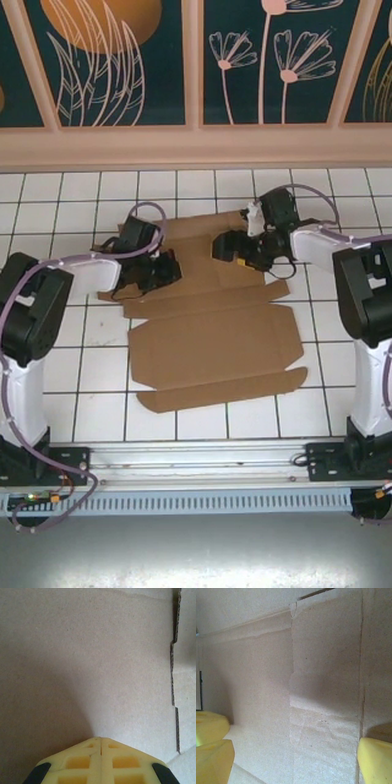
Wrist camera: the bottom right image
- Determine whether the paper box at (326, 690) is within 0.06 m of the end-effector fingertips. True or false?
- true
